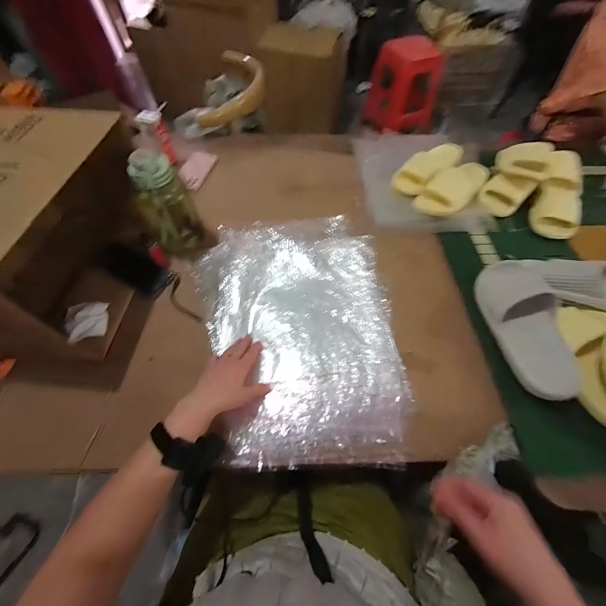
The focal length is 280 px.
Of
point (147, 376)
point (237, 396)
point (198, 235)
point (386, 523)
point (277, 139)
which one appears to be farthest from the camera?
point (277, 139)

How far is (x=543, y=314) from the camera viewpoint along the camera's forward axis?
52.2 cm

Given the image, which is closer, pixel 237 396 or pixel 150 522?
pixel 150 522

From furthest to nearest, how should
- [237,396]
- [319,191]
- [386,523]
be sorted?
[319,191] > [386,523] > [237,396]

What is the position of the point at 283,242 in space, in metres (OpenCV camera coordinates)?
(-0.047, -0.145, 0.675)

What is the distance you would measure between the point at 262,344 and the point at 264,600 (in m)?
0.353

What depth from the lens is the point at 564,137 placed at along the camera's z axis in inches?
42.64

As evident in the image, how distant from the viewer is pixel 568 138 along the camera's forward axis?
1075 mm

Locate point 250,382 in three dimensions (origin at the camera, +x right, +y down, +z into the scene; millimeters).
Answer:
(-92, 138, 492)

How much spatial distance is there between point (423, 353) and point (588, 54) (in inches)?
48.89

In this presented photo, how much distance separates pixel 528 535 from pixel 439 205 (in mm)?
695

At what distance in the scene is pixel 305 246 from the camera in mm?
675

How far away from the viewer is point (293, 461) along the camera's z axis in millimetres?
461

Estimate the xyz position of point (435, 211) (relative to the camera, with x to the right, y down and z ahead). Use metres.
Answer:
(0.356, -0.245, 0.756)

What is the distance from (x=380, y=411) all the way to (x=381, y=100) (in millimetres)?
2412

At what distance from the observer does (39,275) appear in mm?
570

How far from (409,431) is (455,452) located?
0.248 feet

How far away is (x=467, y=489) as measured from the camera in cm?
35.3

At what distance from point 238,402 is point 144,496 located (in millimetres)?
160

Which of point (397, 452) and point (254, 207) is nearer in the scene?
point (397, 452)

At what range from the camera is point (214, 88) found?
3.824 feet

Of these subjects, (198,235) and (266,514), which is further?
(198,235)

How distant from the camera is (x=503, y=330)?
55.1cm
